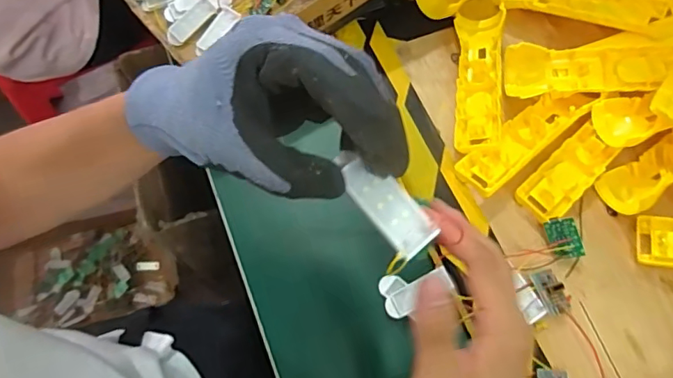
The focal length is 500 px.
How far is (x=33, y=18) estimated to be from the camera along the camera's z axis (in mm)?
717

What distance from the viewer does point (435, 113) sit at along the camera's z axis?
485 mm

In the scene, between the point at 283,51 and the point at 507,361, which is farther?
the point at 507,361

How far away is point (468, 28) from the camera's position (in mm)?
515

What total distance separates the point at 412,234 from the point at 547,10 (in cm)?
38.5

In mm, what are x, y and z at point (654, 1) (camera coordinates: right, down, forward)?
(306, -180, 455)

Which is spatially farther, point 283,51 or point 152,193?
point 152,193

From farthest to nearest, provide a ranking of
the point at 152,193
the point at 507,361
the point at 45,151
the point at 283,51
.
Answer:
the point at 152,193, the point at 45,151, the point at 507,361, the point at 283,51

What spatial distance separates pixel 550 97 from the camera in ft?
1.559

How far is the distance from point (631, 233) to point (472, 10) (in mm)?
277

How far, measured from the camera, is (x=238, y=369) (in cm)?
52.5

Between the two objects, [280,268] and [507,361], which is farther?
[280,268]

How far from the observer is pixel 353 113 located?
0.632 feet

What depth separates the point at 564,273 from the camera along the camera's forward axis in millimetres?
426

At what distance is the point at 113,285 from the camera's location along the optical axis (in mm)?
1160

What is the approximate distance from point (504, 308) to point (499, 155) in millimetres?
212

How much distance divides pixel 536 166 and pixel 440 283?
254mm

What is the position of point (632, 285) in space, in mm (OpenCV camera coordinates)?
(248, 80, 417)

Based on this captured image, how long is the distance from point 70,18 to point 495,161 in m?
0.655

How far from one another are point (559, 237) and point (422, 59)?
0.718 ft

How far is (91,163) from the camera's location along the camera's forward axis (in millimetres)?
332

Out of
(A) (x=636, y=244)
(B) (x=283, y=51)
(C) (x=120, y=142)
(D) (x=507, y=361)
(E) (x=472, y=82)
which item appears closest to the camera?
(B) (x=283, y=51)

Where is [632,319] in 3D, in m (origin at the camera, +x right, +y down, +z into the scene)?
(0.242, 0.106, 0.410)
